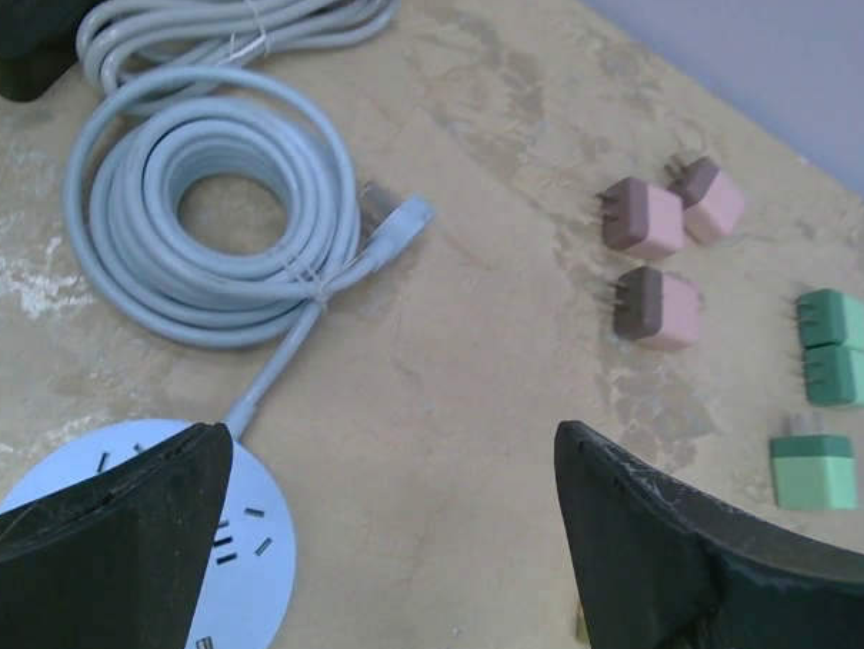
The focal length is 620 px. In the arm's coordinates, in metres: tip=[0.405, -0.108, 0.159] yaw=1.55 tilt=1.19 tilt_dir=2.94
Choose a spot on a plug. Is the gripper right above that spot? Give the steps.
Plug: pixel (641, 209)
Spot straight below the gripper: (270, 481)
Offset right in the image ≈ 0.207 m
Offset up in the image ≈ 0.168 m
Image right, in the arm's axes = (cos(yaw), sin(yaw)) = (cos(1.55), sin(1.55)) = (0.021, 1.000)
Image up, in the arm's axes = (-sin(yaw), cos(yaw)) = (-1.000, 0.021)
Move = offset right × image right + offset up × image up = 0.207 × (0.021, 1.000) + 0.168 × (-1.000, 0.021) = (-0.164, 0.211) m
Goal = tip + move = (0.405, -0.108) + (-0.164, 0.211) = (0.241, 0.103) m
Length of the move = √((-0.164)² + 0.211²) = 0.267 m
Lined up (within 0.02 m)? 0.267 ≥ 0.02, so no
